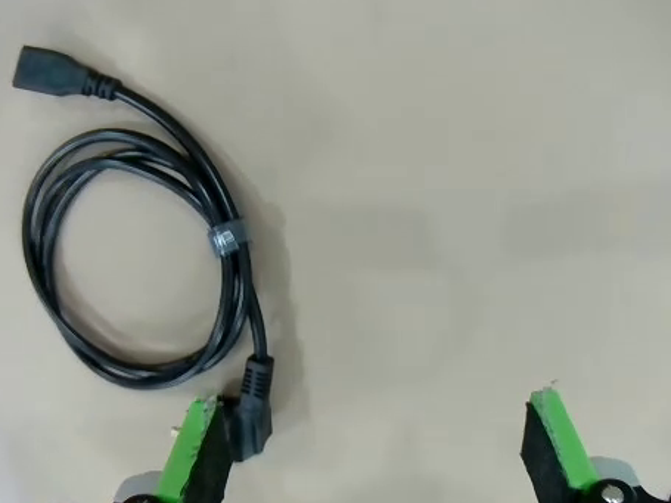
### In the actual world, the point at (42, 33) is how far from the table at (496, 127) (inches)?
9.6 inches

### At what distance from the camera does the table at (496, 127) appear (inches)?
8.8 inches

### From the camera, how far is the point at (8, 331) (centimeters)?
31.0 centimeters

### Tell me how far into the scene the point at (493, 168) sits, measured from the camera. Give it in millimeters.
230 millimeters

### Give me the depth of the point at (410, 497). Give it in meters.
0.291 meters

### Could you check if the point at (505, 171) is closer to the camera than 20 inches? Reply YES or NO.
YES

